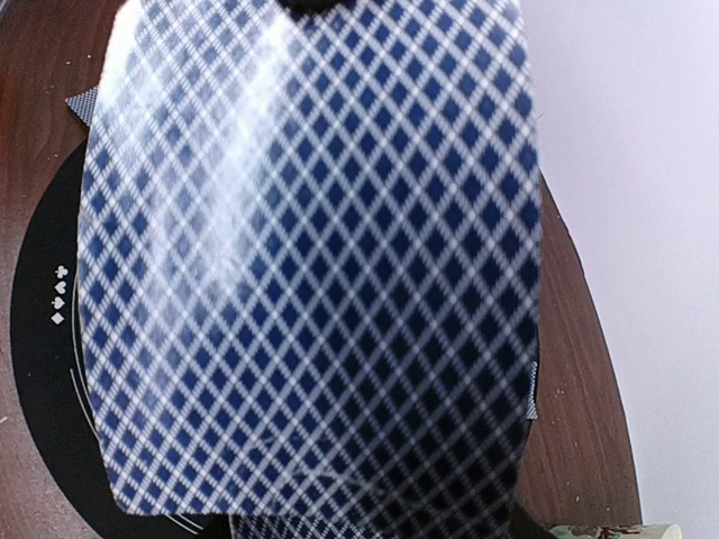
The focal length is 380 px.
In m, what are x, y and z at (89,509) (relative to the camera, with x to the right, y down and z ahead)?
(-0.174, 0.153, 0.163)

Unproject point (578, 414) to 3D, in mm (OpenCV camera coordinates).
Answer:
(257, 178, 386)

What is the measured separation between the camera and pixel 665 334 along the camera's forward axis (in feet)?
1.29

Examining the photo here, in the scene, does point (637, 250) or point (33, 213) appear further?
point (637, 250)

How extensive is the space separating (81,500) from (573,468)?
47.2 centimetres

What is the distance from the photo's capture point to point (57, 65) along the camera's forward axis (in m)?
0.25

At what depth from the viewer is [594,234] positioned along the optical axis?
47.4 centimetres

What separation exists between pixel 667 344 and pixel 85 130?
0.69 metres

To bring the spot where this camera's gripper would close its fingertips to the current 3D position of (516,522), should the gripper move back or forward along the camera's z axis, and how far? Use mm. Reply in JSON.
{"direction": "back", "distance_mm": 36}

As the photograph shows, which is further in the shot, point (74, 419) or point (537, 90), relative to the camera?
point (537, 90)

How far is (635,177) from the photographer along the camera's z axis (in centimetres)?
41.3

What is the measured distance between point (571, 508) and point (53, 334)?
0.52m

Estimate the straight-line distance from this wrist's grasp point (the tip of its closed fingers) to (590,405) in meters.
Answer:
0.44

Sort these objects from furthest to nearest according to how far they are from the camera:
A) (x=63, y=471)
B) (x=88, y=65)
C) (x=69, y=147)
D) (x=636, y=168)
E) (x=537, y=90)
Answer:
(x=537, y=90) → (x=636, y=168) → (x=88, y=65) → (x=69, y=147) → (x=63, y=471)

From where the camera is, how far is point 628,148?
414 millimetres

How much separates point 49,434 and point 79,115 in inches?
9.76

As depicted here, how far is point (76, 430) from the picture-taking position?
179 millimetres

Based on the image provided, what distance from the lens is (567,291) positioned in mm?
452

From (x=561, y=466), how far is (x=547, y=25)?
0.62 meters

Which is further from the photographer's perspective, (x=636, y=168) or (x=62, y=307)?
(x=636, y=168)

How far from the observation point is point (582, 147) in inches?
18.57

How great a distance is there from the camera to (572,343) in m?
0.42

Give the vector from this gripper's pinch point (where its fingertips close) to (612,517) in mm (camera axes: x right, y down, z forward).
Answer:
(335, 284, 269)

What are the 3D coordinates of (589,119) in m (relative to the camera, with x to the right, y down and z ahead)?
(0.323, -0.211, 0.454)

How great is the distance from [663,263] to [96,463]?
615 mm

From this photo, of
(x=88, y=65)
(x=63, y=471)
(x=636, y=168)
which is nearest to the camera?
(x=63, y=471)

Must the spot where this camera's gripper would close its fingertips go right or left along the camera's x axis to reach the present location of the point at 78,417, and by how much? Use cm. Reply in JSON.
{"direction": "left", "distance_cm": 18.4}
